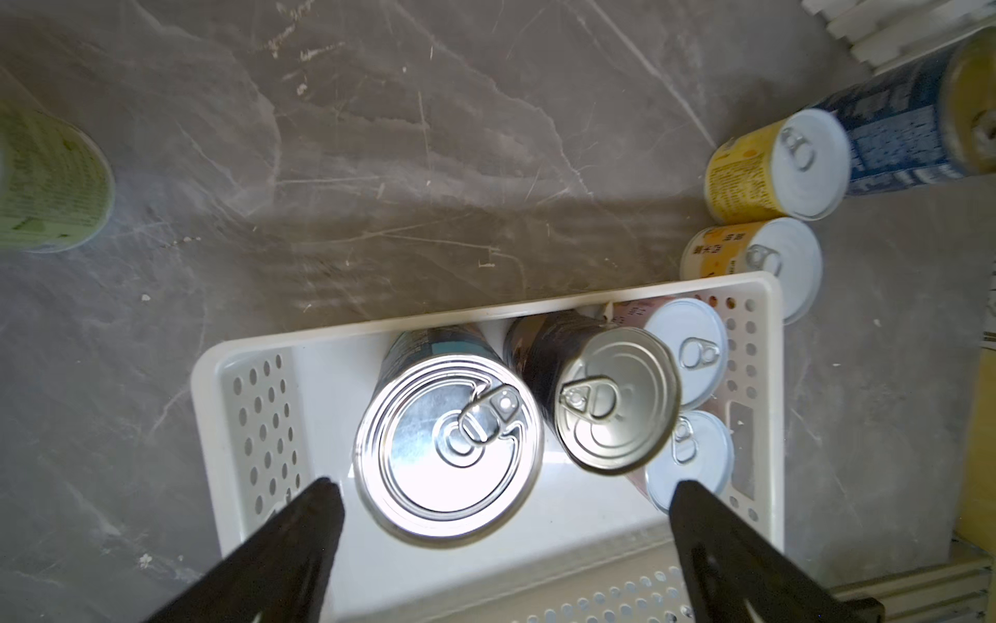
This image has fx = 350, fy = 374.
> The tall blue can: left or right of the hand?
right
> how much sideways and how much vertical for the gripper to target the basket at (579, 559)
Give it in mm.
right: 70, then down: 243
> For pointing straight at the tall blue can, is the needed shift up or down in the camera frame?
up
